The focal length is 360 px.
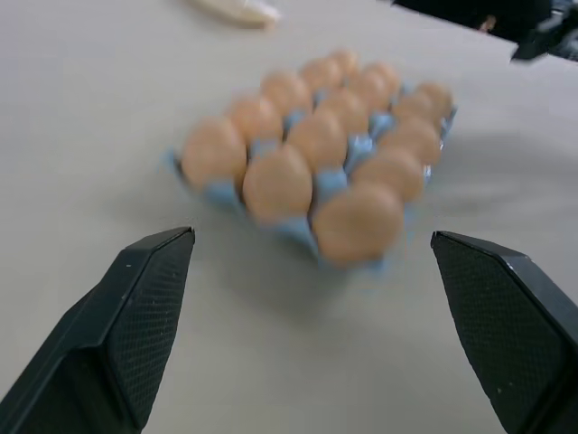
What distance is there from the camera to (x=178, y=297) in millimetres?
90

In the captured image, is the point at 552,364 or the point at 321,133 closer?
the point at 552,364

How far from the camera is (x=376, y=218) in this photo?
0.174 m

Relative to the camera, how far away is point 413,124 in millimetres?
249

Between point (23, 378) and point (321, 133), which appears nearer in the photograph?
point (23, 378)

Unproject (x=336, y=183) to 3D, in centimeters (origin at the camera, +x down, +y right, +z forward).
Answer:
(-2.0, 2.7, 20.2)

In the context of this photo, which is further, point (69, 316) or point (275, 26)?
point (275, 26)

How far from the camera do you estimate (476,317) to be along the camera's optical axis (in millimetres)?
80

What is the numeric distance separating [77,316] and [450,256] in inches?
3.45

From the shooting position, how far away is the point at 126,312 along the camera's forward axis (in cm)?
6.2

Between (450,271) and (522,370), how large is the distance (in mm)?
34

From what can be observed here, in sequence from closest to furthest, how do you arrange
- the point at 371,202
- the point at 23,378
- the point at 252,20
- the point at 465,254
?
1. the point at 23,378
2. the point at 465,254
3. the point at 371,202
4. the point at 252,20

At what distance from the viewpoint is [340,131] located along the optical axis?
8.77 inches

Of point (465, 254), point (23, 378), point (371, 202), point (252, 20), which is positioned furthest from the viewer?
point (252, 20)

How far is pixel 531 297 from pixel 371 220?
112 mm

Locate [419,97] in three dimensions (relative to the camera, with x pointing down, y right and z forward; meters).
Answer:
(-0.098, 0.106, 0.284)

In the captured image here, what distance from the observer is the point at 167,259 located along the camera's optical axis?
0.082 metres

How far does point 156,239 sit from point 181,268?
0.012 meters

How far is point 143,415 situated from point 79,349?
23 millimetres

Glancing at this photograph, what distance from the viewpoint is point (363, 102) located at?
257 mm

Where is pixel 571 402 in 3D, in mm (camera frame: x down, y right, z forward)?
(30, 45, 56)

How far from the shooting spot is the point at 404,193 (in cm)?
20.4

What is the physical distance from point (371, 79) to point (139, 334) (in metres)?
0.279
